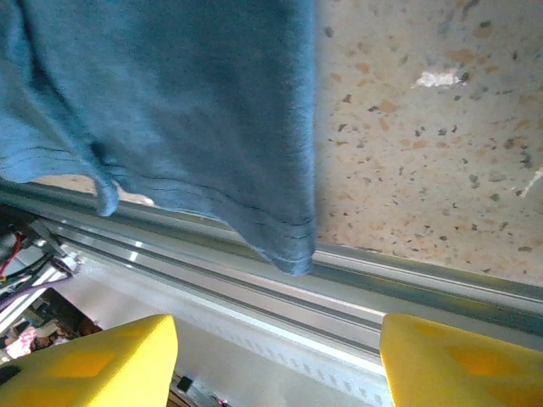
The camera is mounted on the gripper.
<question>In which horizontal direction in the image should the gripper be moved to increase its clearance from the metal rail at (407,280)?</question>
<answer>left</answer>
<question>In the image, does the metal rail at (407,280) appear up or down from the shirt at (170,111)?</question>
<answer>down</answer>
<question>In what sideways direction, relative to this photo, does the shirt at (170,111) have to be moved to line up with the gripper?</question>
<answer>right</answer>
